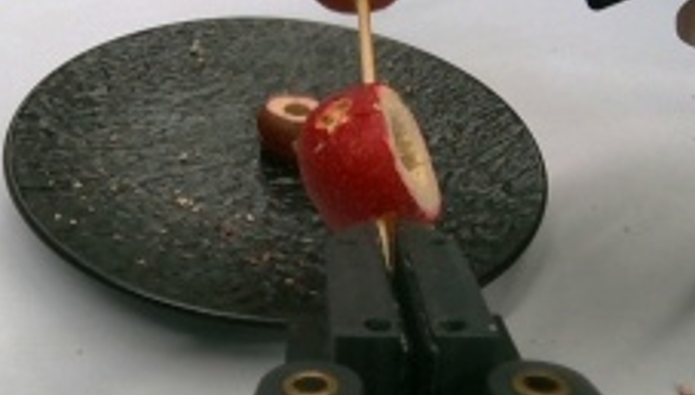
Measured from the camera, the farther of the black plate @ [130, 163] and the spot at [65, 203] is the black plate @ [130, 163].
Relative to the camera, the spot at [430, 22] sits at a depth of 43.2 cm.
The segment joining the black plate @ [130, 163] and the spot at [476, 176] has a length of 13.7 cm.
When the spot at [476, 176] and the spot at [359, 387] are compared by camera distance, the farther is the spot at [476, 176].
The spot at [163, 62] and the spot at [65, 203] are 11.1 cm apart.
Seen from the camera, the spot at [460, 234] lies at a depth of 24.0 cm.
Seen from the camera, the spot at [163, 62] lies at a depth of 30.8 cm.
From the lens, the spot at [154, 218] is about 23.0 cm away.
